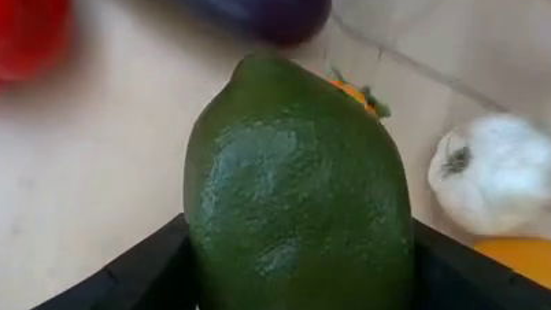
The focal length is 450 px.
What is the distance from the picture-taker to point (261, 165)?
0.081 metres

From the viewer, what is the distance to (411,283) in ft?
0.293

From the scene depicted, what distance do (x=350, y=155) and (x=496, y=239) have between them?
114 millimetres

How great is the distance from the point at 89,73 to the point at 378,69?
0.402ft

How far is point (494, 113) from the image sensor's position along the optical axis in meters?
0.205

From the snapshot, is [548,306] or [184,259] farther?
[184,259]

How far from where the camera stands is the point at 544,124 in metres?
0.209

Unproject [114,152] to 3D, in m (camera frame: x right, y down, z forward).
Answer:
(-0.064, -0.001, 0.175)

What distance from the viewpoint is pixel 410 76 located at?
0.655ft

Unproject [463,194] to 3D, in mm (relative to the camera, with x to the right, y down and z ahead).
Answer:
(69, 14, 166)

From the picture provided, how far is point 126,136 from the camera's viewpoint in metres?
0.176

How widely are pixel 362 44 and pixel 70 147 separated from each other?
13.0cm

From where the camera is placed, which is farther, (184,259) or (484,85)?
(484,85)

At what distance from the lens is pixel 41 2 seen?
0.132m

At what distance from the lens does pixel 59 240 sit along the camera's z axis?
0.168 metres

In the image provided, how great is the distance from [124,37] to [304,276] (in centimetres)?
14.0

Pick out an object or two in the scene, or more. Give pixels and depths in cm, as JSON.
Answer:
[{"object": "dark green lime", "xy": [295, 228], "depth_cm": 7.9}]
